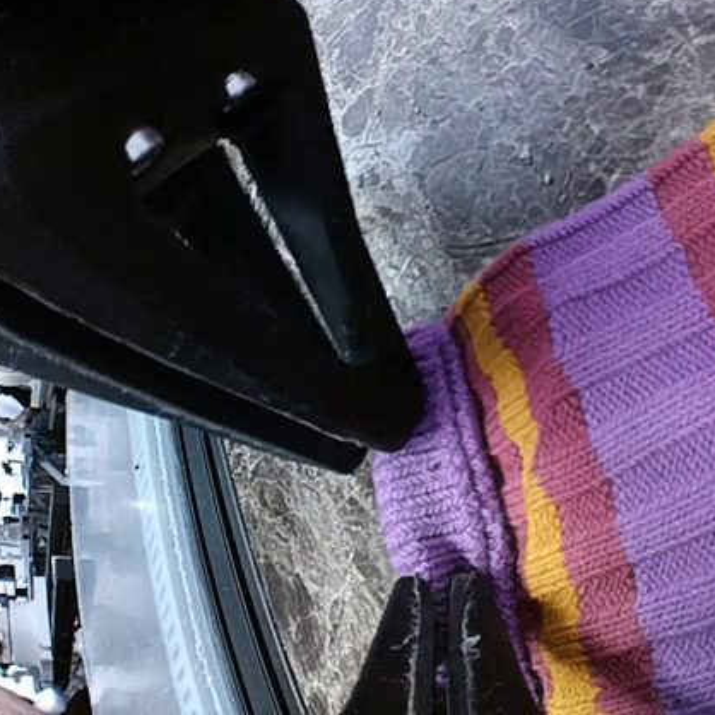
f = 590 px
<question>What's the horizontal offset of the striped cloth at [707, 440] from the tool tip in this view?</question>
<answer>Right: 0.03 meters.</answer>
